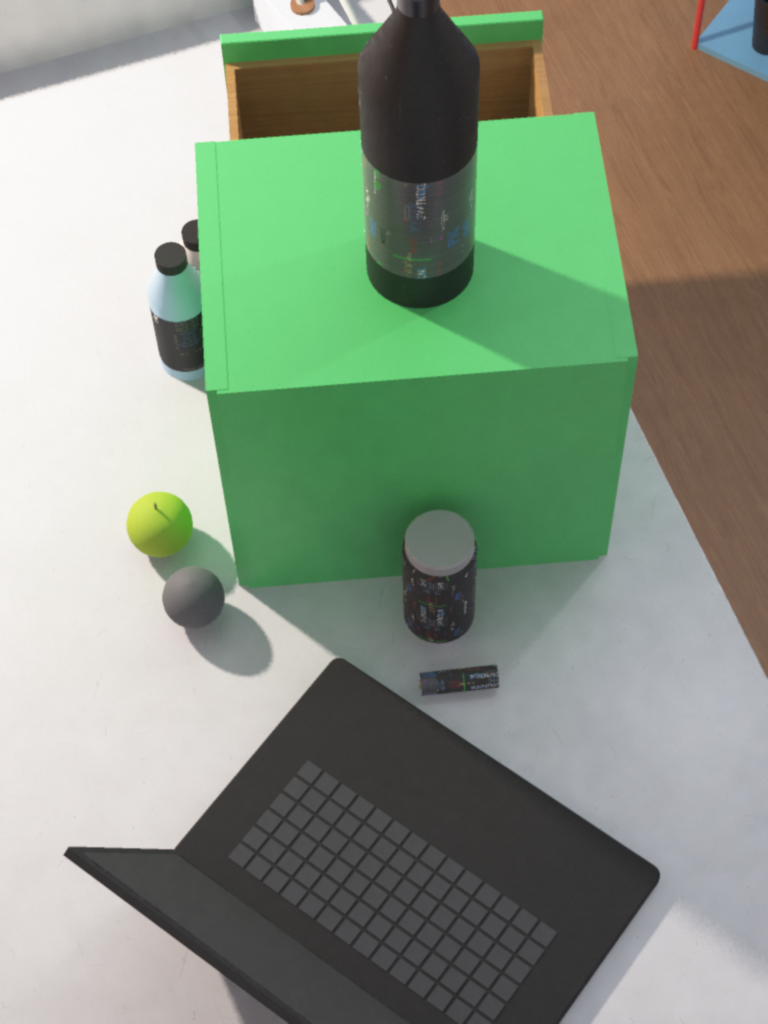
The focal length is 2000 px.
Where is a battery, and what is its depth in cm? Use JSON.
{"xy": [458, 680], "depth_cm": 177.7}
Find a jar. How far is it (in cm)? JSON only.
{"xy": [439, 576], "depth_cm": 171.1}
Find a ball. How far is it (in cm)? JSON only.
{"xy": [193, 597], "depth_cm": 178.6}
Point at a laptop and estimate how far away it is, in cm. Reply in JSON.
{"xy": [386, 874], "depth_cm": 169.3}
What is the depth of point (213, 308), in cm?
161.6
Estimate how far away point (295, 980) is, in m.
1.53
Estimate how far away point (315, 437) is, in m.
1.64
